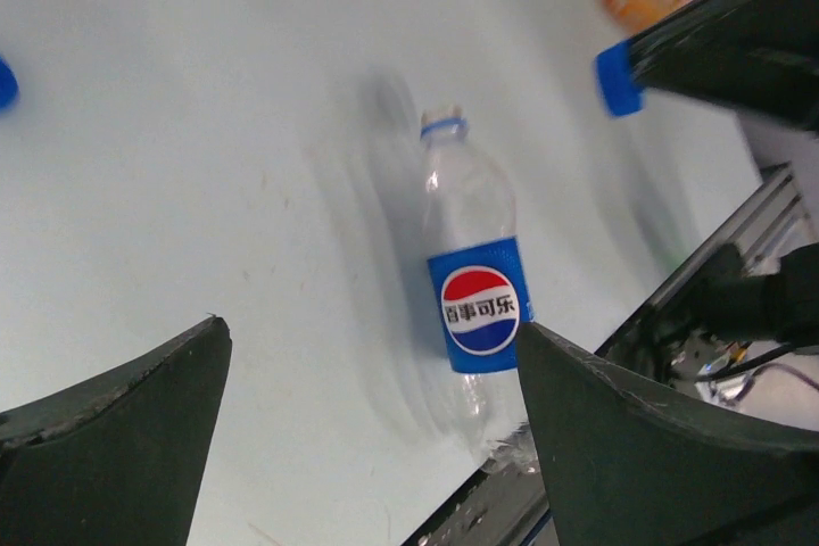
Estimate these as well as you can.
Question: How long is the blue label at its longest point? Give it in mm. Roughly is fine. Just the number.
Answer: 79

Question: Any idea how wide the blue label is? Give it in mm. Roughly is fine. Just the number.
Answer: 55

